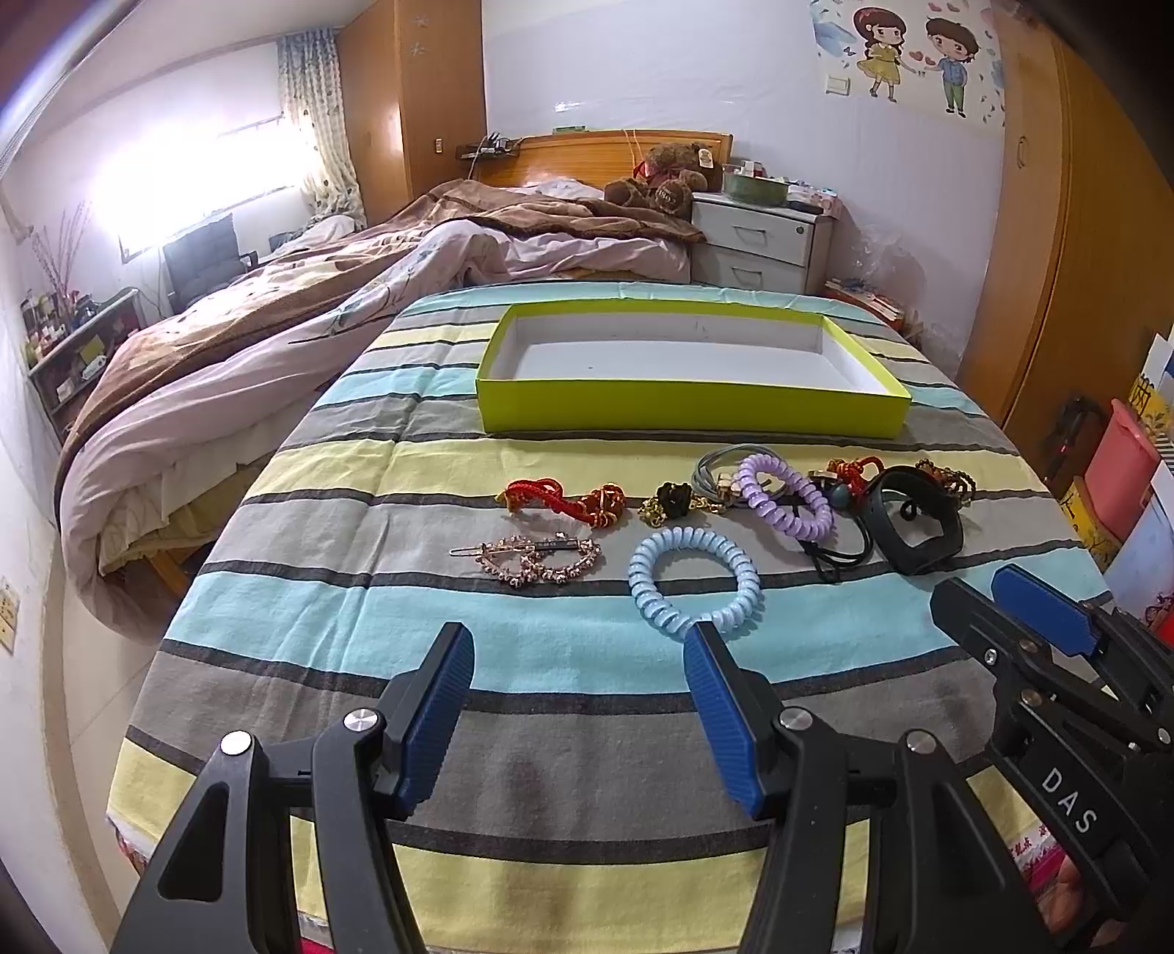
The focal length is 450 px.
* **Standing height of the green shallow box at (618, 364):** 0.03 m
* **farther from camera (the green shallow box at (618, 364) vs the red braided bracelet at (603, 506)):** the green shallow box
